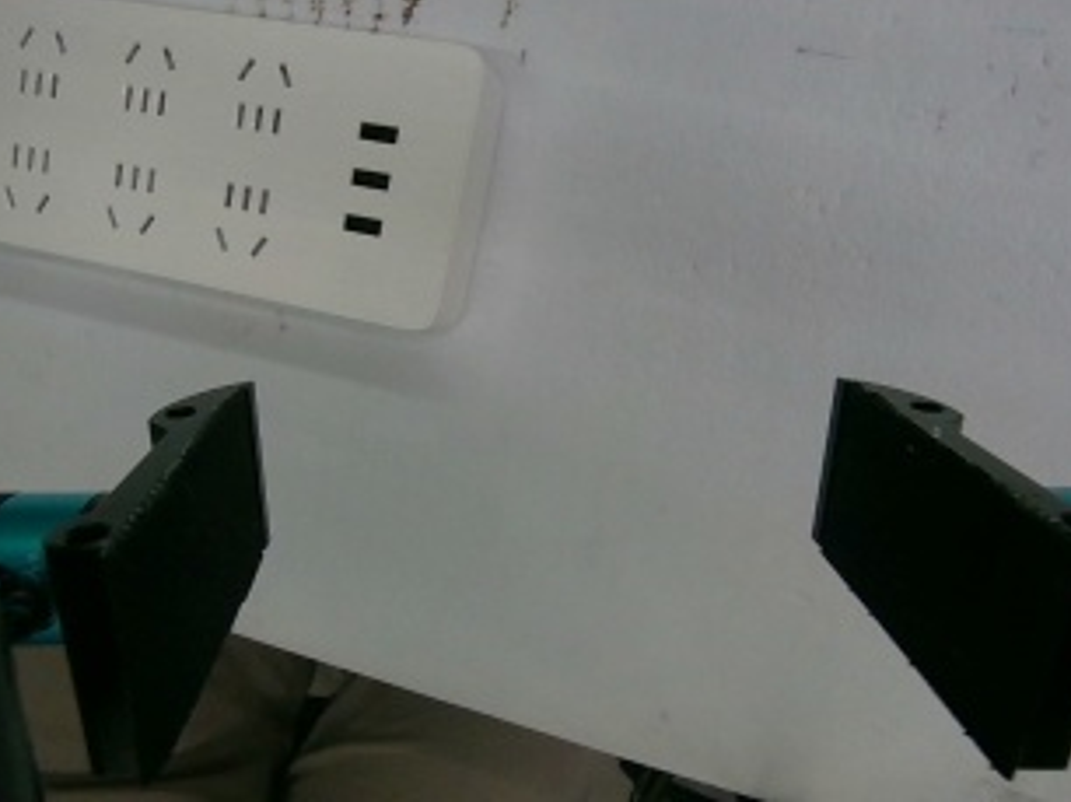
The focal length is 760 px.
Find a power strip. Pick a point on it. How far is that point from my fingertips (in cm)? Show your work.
Where the fingertips would meet: at (521, 424), depth ≈ 11.2 cm
Power strip: at (236, 155), depth ≈ 24.1 cm
Forward = object depth - fingertip depth = 24.1 - 11.2 = 12.9 cm
Right of the fingertips ≈ -8.0 cm
Down from the fingertips ≈ -7.8 cm
Distance = √(forward² + right² + down²) = √(12.9² + (-8.0)² + (-7.8)²) = 17.1 cm
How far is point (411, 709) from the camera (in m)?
0.41
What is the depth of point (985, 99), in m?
0.21
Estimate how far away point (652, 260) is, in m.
0.24
